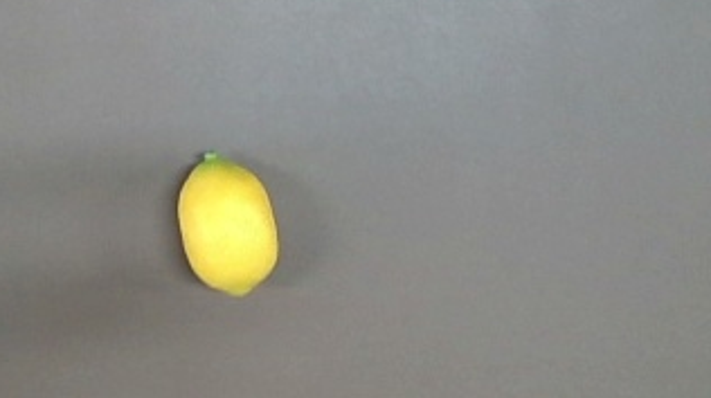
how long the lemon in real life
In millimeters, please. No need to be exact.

Approximately 91 mm.

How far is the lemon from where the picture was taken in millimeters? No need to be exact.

Roughly 538 mm from the viewpoint.

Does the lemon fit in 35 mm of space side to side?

no

